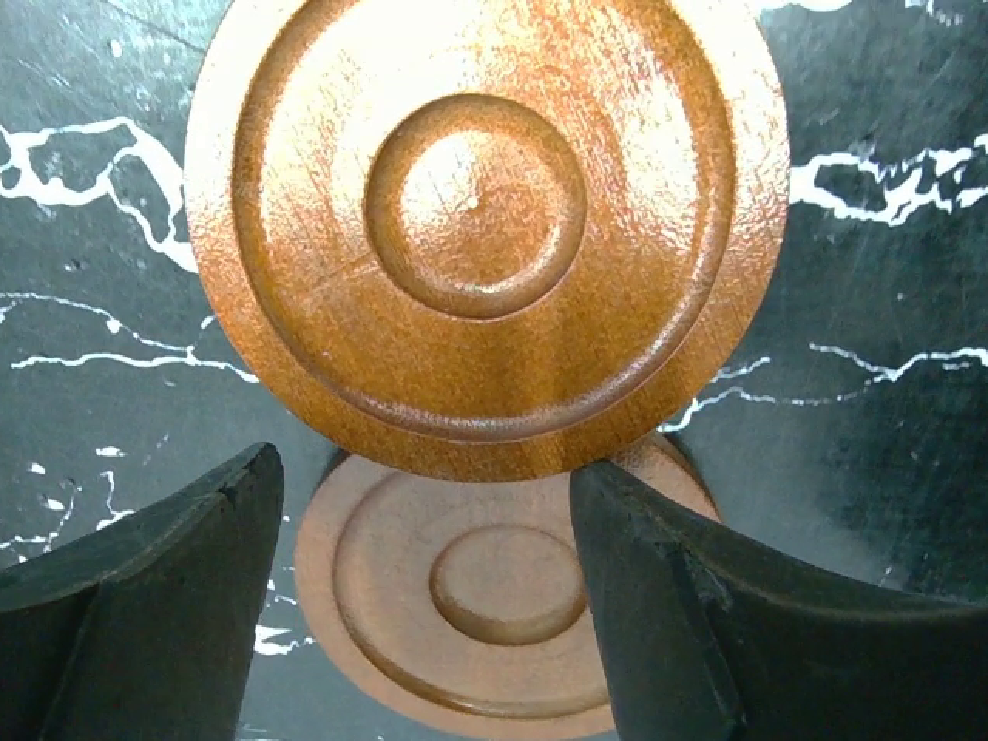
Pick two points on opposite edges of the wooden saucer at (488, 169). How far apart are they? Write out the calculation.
True size ≈ 10.6 cm
Edges: (193, 240), (780, 240)
Size in the image = 780 - 193 = 587 px
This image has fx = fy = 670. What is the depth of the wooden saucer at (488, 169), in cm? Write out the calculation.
Depth = focal length * true size / size in the image = 670 * 10.6 / 587 = 12.1 cm
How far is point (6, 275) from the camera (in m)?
0.156
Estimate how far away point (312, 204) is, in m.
0.126
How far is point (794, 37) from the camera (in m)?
0.118
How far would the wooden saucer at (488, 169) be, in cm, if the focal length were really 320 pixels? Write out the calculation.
Depth = focal length * true size / size in the image = 320 * 10.6 / 587 = 5.8 cm
